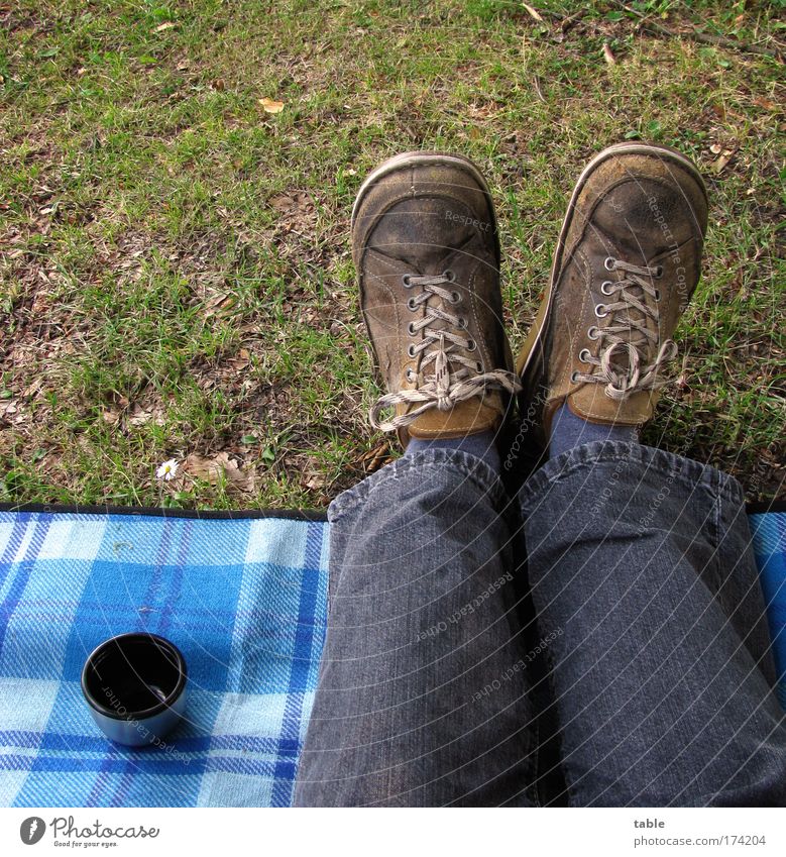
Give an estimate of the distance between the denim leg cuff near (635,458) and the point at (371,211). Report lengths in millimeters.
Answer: approx 308 millimeters
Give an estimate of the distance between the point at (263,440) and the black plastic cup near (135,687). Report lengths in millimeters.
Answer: approx 253 millimeters
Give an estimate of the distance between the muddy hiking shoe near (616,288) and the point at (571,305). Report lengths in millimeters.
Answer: approx 41 millimeters
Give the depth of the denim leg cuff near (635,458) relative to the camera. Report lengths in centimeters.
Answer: 88.6 centimeters from the camera.
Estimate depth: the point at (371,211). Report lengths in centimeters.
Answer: Maybe 99.7 centimeters.
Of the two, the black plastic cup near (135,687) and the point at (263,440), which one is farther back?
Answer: The point at (263,440).
